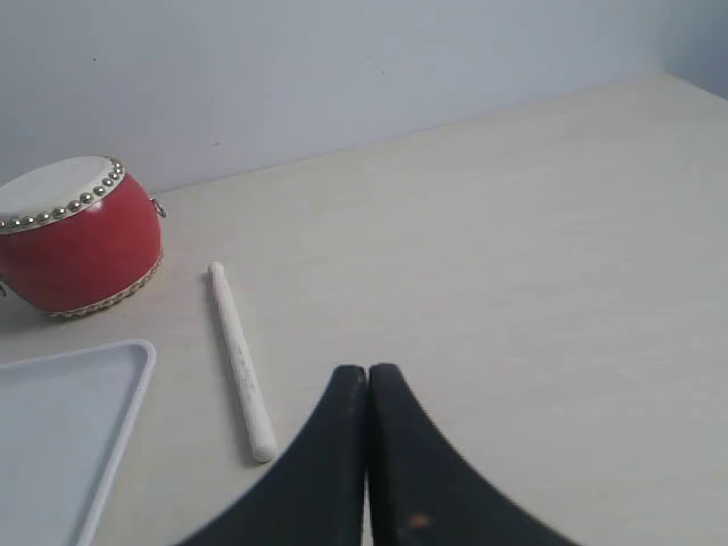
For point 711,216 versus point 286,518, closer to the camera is point 286,518.
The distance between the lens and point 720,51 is 649mm.
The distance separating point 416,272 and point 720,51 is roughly 493mm.
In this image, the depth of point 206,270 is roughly 499mm.
